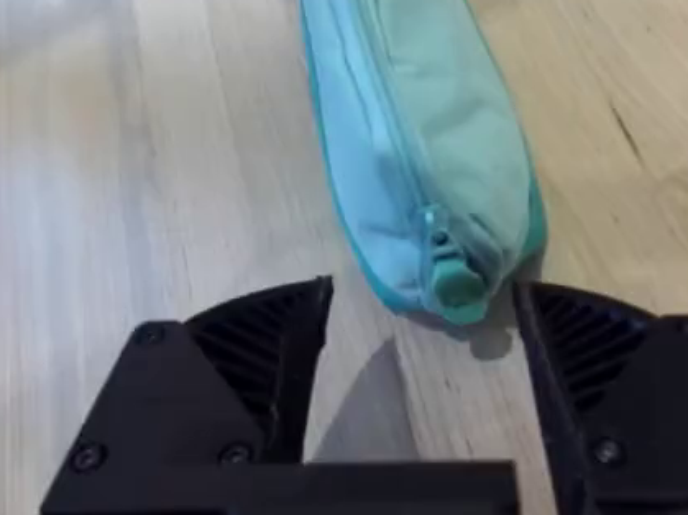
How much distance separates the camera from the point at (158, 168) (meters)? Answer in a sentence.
Measured from the camera, the point at (158, 168) is 0.340 m away.

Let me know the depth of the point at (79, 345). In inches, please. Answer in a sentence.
In camera coordinates, the point at (79, 345) has a depth of 12.3 in.

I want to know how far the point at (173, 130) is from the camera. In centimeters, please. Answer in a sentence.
From the viewpoint of this photo, the point at (173, 130) is 34.7 cm away.

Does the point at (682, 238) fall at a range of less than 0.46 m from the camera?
Yes

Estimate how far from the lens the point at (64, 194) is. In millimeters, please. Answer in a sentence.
Seen from the camera, the point at (64, 194) lies at a depth of 354 mm.

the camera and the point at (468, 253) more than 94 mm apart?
Yes

